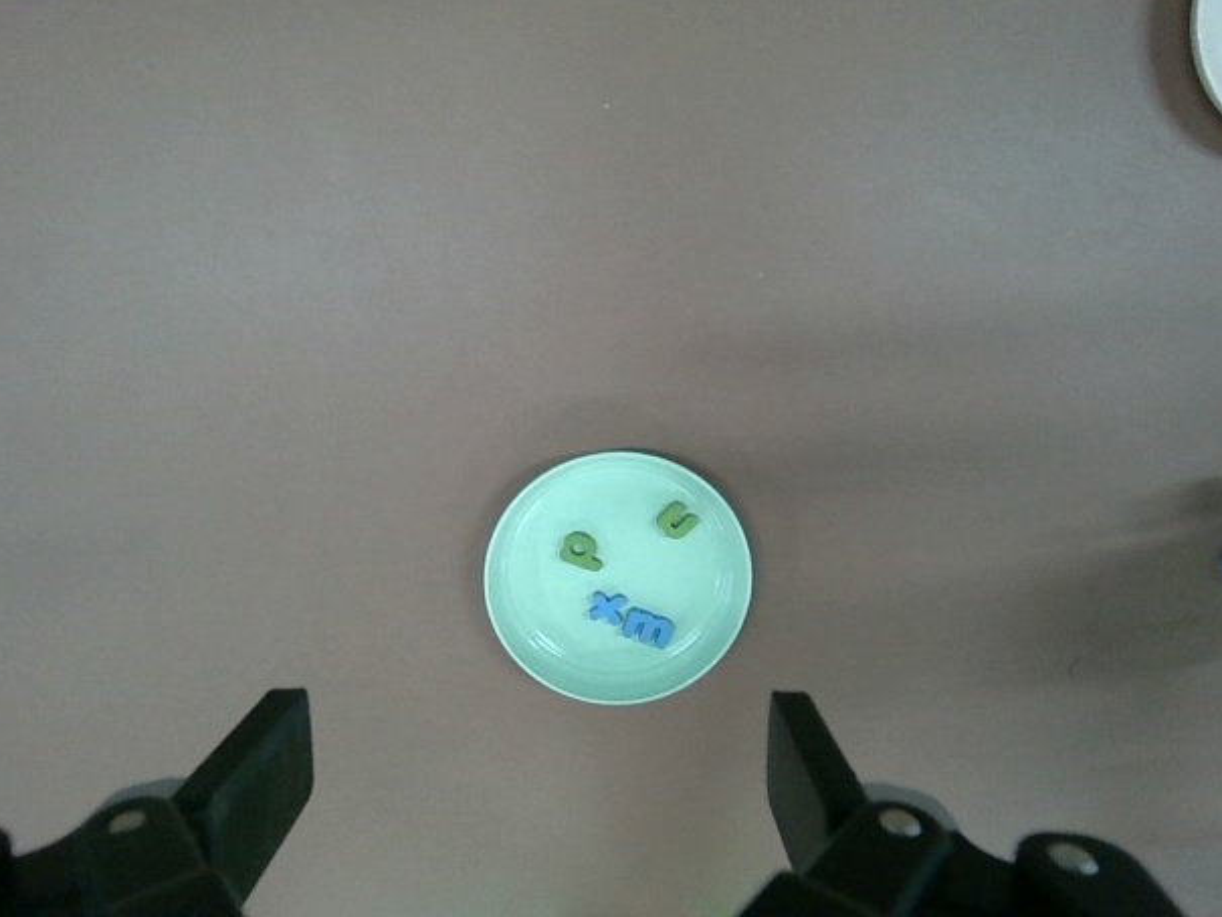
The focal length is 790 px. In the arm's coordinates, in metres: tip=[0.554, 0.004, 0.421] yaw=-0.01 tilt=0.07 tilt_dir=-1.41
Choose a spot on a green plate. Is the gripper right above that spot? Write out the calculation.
Green plate: at (524, 594)
Where the gripper would land: (568, 436)
Gap right in the image ~ -0.037 m
Gap up in the image ~ -0.122 m
Image right, in the arm's axes = (cos(yaw), sin(yaw)) = (cos(-0.01), sin(-0.01)) = (1.000, -0.010)
Image up, in the arm's axes = (-sin(yaw), cos(yaw)) = (0.010, 1.000)
Move = gap right * image right + gap up * image up = -0.037 * (1.000, -0.010) + (-0.122) * (0.010, 1.000) = (-0.038, -0.122) m
New position = tip + move = (0.554, 0.004) + (-0.038, -0.122) = (0.516, -0.118) m
Length of the move = sqrt((-0.038)**2 + (-0.122)**2) = 0.128 m
Lined up (within 0.02 m)? 0.128 >= 0.02, so no
